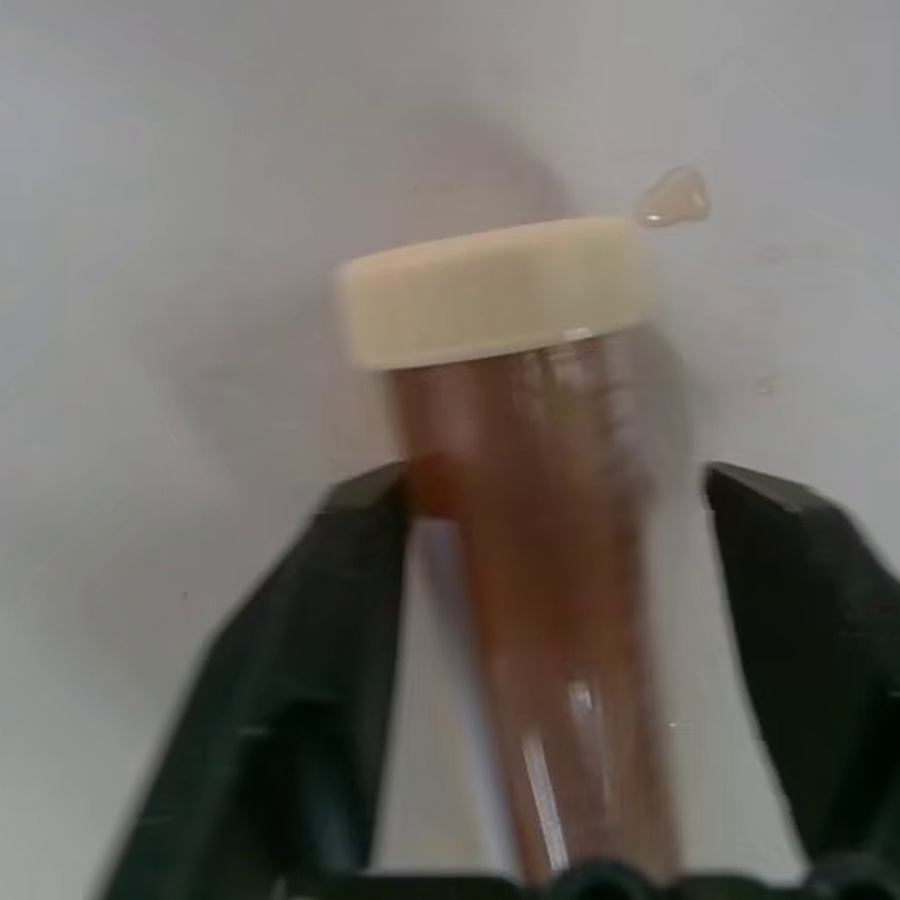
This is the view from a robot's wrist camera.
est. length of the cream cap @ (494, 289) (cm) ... 4
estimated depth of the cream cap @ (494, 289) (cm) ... 8
